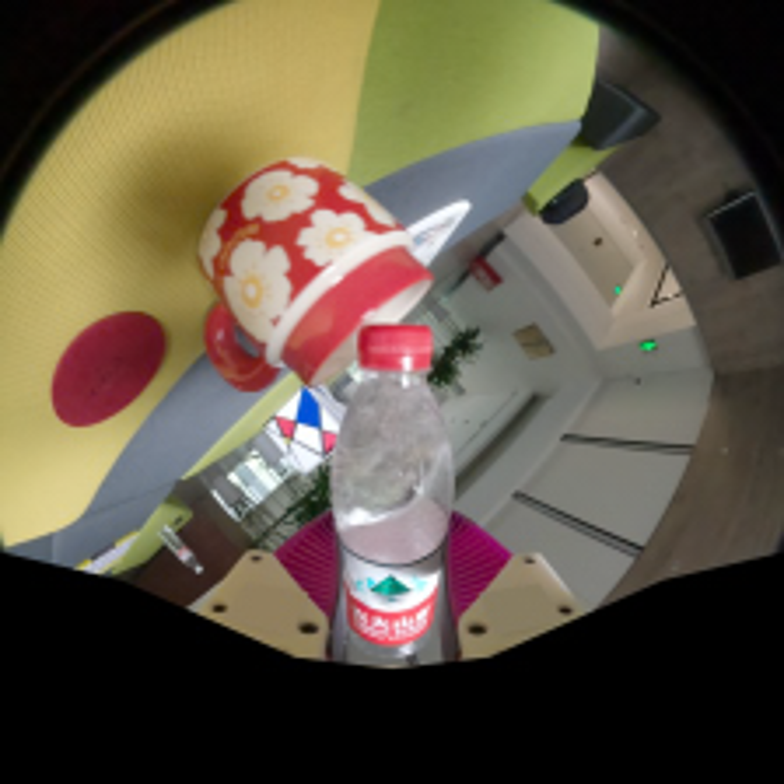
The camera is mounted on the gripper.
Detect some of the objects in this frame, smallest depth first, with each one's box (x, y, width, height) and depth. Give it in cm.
1. red floral mug: [200, 158, 234, 234], 9.5 cm
2. green potted plant: [427, 329, 56, 59], 629.3 cm

